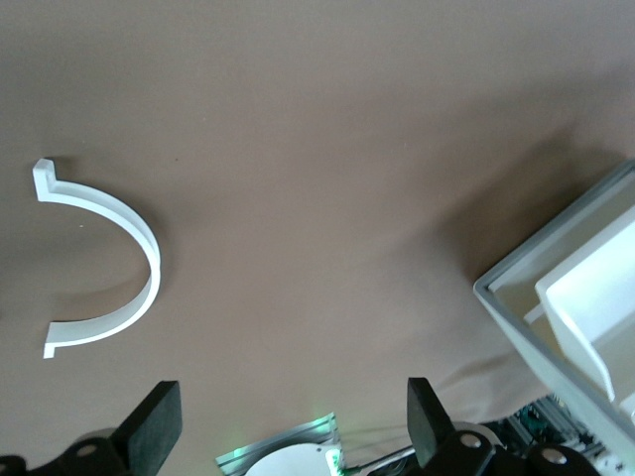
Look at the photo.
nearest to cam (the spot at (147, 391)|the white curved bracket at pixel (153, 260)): the white curved bracket at pixel (153, 260)
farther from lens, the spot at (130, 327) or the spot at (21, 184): the spot at (130, 327)
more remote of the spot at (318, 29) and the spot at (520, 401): the spot at (520, 401)
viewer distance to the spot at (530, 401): 33.2 inches
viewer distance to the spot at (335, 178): 15.0 inches
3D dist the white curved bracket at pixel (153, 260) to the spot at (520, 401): 32.3 inches
